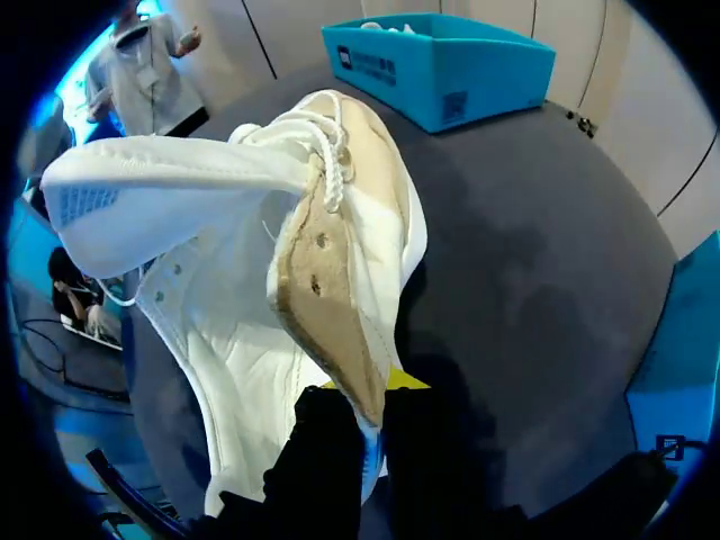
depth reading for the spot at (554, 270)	0.189 m
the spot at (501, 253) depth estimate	0.204 m
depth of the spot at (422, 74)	0.200 m
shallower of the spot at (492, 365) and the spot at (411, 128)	the spot at (492, 365)
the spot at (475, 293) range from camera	0.195 m
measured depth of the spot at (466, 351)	0.179 m
